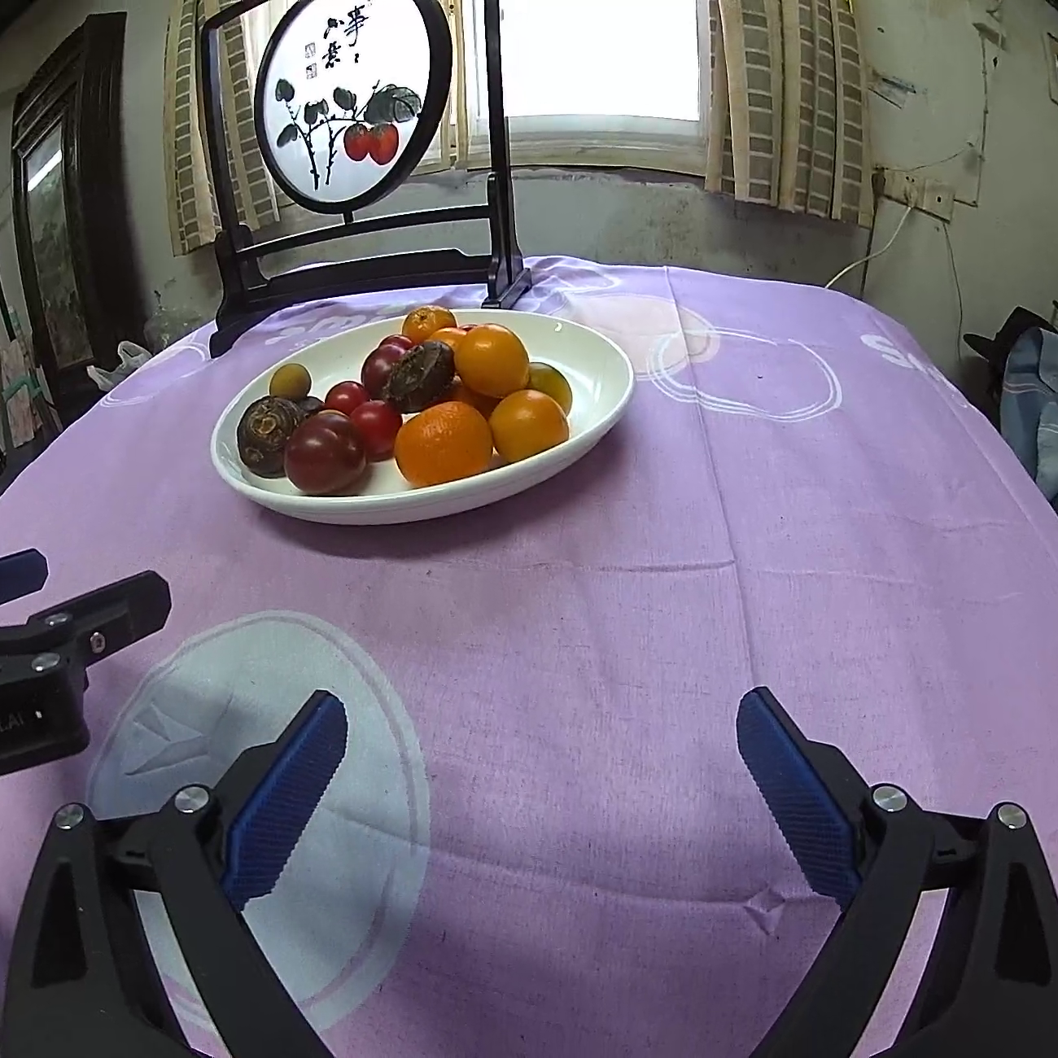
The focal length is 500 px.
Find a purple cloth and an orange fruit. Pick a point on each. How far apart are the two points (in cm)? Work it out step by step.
Purple cloth: at (800, 516), depth ≈ 22.4 cm
Orange fruit: at (448, 442), depth ≈ 21.1 cm
Offset across the image ≈ 17.1 cm
Depth offset = 22.4 − 21.1 = 1.3 cm
Straight-line distance = √(offset across the image² + depth offset²) = √(17.1² + 1.3²) = 17.1 cm
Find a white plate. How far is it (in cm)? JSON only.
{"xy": [601, 376], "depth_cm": 29.7}
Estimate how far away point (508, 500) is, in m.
0.243
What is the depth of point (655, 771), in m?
0.147
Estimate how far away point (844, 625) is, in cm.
17.8
